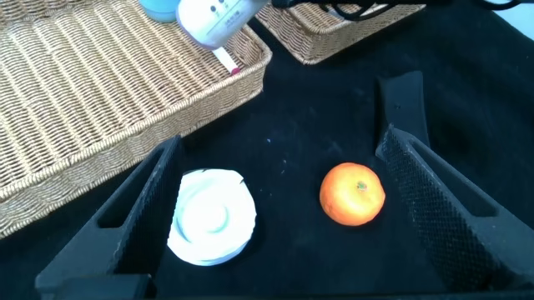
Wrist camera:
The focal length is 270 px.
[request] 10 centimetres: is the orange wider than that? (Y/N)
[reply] N.
